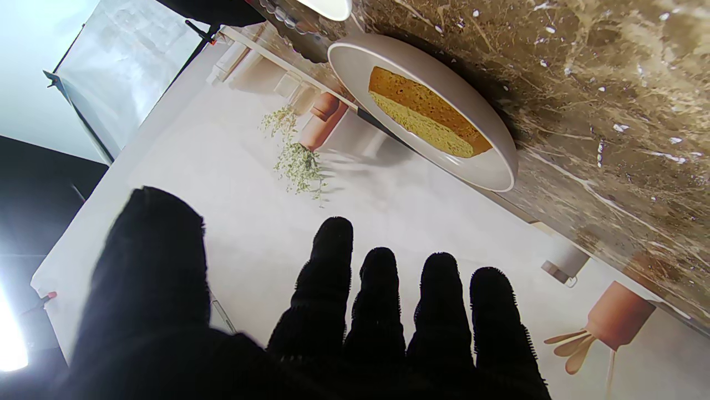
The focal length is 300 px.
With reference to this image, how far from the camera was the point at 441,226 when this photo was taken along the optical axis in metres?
0.686

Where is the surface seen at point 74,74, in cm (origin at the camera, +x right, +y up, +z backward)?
(-174.5, 81.0, -184.4)

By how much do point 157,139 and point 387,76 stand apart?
43.16 inches

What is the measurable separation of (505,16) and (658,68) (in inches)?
3.18

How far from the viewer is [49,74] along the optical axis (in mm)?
1956

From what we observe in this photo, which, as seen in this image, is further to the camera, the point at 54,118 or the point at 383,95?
the point at 54,118

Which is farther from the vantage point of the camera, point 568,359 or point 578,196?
point 568,359

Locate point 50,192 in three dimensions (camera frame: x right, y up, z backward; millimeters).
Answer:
(-2811, 123, -2742)

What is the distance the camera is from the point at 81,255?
1.090 meters

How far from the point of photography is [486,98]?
0.279 meters

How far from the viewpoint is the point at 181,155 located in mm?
1043

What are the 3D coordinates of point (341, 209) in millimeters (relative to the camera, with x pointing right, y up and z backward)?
(-35, -8, -782)

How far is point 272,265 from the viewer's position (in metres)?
0.814

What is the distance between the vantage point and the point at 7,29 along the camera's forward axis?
1.656 metres

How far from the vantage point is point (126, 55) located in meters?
1.673

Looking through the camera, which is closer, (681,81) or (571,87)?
(681,81)

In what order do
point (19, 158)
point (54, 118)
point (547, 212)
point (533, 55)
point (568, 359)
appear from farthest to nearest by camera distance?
point (19, 158), point (54, 118), point (568, 359), point (547, 212), point (533, 55)

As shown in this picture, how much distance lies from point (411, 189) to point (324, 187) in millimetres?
235

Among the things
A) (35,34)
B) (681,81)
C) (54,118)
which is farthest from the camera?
(54,118)

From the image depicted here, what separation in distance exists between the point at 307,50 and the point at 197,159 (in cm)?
66.4

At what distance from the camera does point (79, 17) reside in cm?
173.3

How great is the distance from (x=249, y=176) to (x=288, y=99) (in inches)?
10.41

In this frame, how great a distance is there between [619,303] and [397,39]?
0.603m
